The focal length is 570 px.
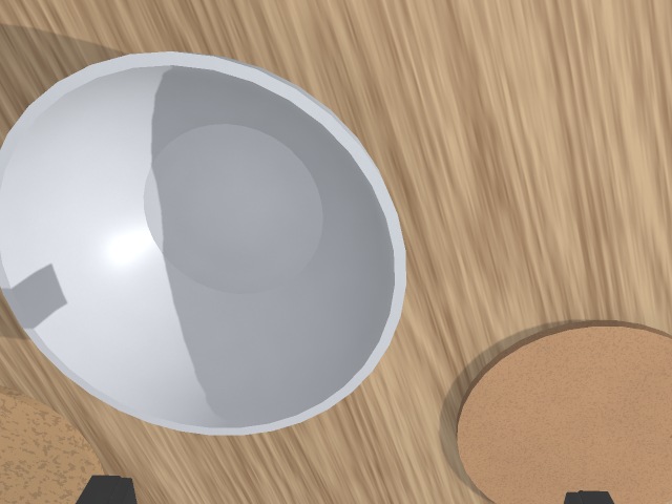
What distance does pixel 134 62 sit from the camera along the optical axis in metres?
0.13

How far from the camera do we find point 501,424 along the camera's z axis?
0.733ft

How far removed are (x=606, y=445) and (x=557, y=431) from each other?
0.02 meters

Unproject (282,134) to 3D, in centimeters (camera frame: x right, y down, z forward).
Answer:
(-1.6, -3.6, 17.7)

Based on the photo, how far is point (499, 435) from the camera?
0.23 meters

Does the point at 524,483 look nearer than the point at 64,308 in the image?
No

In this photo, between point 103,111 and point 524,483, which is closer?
point 103,111

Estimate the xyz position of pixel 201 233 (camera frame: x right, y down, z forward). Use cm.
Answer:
(-4.7, -0.6, 19.8)

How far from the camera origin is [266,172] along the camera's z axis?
0.614 ft

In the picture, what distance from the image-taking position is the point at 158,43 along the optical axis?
176 millimetres

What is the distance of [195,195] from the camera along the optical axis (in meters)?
0.19

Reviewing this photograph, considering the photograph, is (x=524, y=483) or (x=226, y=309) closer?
(x=226, y=309)

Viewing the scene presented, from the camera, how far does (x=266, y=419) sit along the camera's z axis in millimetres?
177

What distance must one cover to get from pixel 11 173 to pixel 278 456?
0.16 metres

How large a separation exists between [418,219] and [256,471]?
136mm

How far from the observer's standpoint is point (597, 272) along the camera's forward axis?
0.647 feet

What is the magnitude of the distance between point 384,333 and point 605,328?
92 mm
